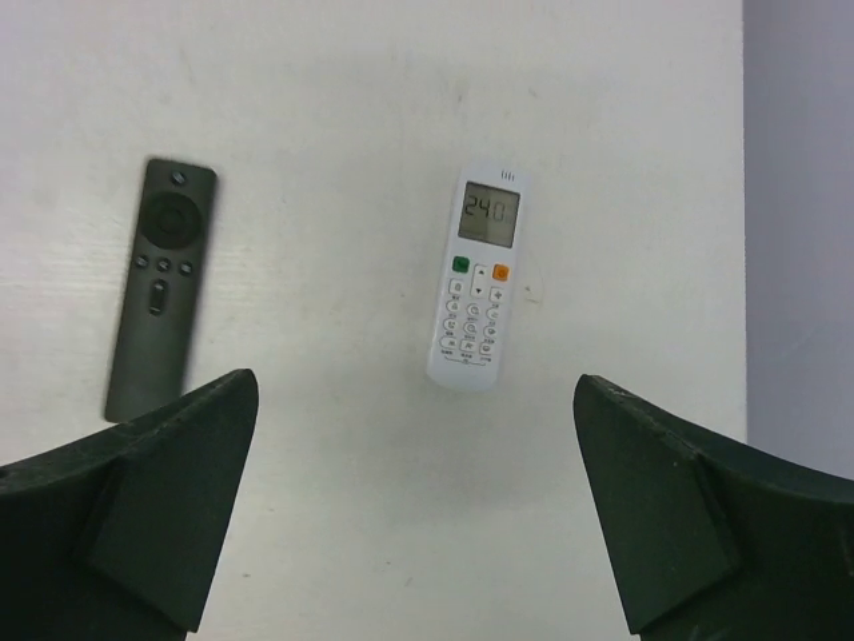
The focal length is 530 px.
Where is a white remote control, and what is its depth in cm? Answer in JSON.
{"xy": [478, 267], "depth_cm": 34.3}
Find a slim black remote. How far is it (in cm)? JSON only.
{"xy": [176, 200], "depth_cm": 29.3}
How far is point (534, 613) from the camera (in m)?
0.360
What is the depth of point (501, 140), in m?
0.354
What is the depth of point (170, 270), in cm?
29.2
